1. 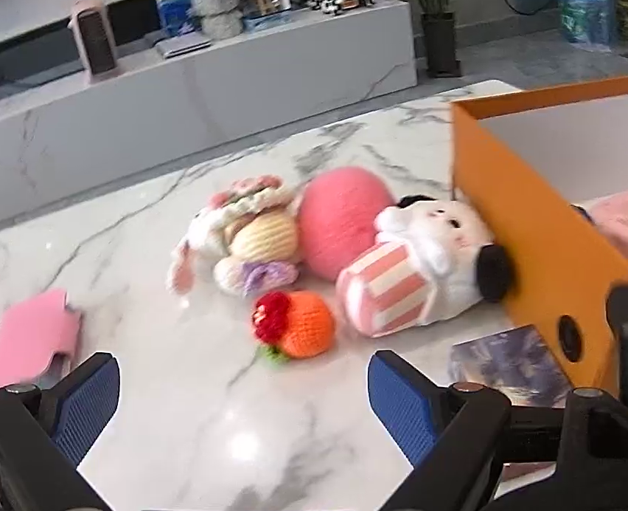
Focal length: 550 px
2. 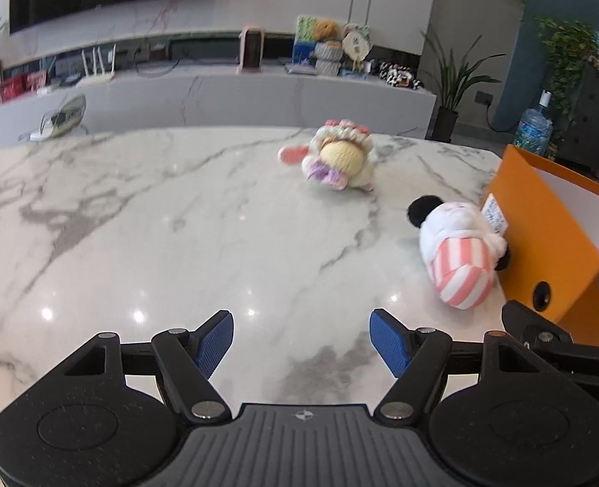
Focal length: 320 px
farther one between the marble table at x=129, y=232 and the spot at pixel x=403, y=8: The spot at pixel x=403, y=8.
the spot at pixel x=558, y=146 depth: 176.8 cm.
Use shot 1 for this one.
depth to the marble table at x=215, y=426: 31.7 cm.
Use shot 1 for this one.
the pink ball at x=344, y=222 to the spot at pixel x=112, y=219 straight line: 28.2 cm.
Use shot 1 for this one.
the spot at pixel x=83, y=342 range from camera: 39.1 cm.
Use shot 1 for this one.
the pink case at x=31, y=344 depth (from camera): 36.1 cm.
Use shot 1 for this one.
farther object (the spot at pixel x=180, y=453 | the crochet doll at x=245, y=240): The crochet doll at x=245, y=240.
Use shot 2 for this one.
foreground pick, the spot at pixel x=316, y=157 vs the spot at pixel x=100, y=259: The spot at pixel x=100, y=259.
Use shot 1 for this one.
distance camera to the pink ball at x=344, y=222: 37.3 cm.
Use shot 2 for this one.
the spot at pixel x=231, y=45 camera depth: 140.7 cm.
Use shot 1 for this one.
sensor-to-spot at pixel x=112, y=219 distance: 54.0 cm.
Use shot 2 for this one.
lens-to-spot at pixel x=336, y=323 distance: 24.0 cm.
